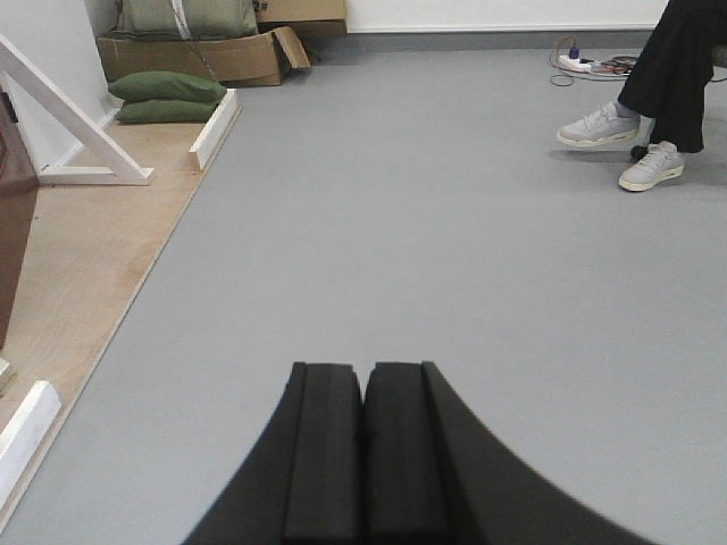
depth of the point at (x=567, y=304): 4.9 feet
the point at (x=528, y=282) range from camera: 5.1 feet
lens-to-point at (x=695, y=41) distance: 5.8 feet
distance from the point at (x=567, y=304) to the point at (x=579, y=371): 0.8 feet
camera-to-point at (x=123, y=454) distance: 3.8 feet
lens-to-point at (x=517, y=167) distance: 7.0 feet
the point at (x=579, y=371) camera distance: 4.3 feet
